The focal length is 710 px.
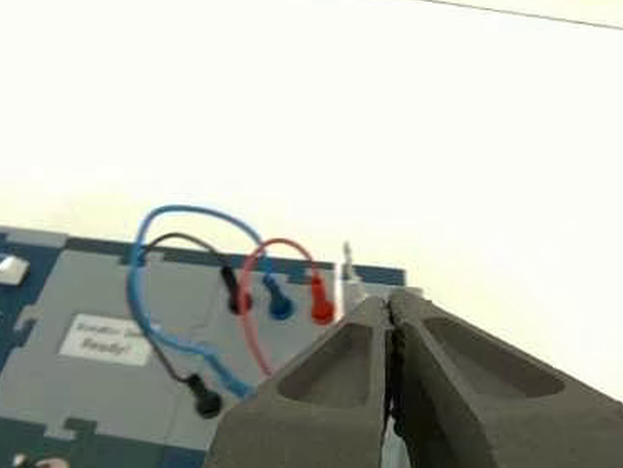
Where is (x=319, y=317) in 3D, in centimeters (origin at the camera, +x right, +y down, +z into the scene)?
(0.4, 4.2, 36.6)

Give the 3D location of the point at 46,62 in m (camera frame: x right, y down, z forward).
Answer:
(-0.241, -0.156, 0.651)

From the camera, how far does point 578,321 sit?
0.44 meters

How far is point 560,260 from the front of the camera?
464 millimetres

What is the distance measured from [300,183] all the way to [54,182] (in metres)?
0.20

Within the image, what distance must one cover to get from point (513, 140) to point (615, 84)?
0.10 metres

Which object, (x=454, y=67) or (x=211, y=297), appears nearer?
(x=211, y=297)

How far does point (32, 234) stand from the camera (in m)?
0.42

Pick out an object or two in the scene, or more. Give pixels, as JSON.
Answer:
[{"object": "black wire", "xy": [238, 292]}]

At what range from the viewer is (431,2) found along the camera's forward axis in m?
0.63

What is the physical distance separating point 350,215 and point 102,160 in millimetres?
209

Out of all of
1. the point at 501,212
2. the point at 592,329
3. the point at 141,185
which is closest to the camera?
the point at 592,329

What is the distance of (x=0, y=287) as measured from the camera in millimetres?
406

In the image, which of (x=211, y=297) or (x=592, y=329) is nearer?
(x=211, y=297)

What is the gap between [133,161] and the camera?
0.56 metres

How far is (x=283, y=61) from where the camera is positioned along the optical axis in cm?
61.0

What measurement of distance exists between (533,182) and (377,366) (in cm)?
43.1

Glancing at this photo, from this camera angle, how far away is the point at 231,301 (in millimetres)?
376
